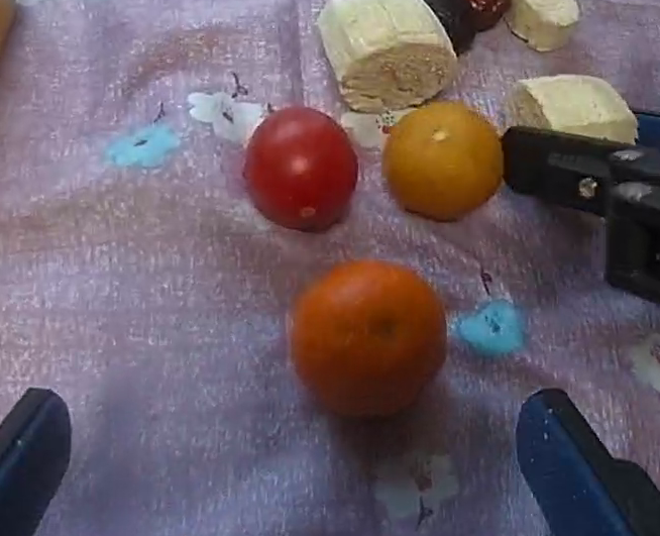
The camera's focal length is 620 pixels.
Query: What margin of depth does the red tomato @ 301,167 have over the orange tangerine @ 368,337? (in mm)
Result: 21
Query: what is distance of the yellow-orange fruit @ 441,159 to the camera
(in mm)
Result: 159
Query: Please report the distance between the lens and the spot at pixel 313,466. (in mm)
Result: 140
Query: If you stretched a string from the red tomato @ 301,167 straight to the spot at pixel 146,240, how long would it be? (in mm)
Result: 46
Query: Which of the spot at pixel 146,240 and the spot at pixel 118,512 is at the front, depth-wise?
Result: spot at pixel 118,512
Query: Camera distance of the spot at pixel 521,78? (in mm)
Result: 205
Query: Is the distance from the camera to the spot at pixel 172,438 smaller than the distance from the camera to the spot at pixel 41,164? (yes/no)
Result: yes
